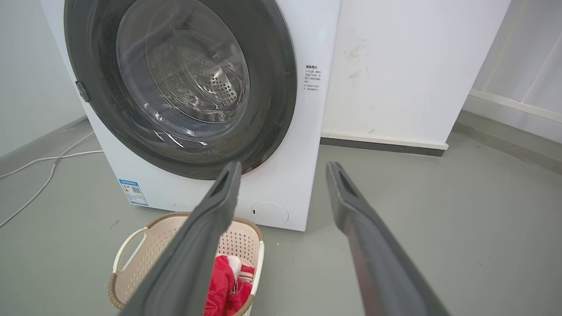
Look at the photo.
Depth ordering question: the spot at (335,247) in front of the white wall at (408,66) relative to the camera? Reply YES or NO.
YES

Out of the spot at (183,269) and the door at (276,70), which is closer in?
the spot at (183,269)

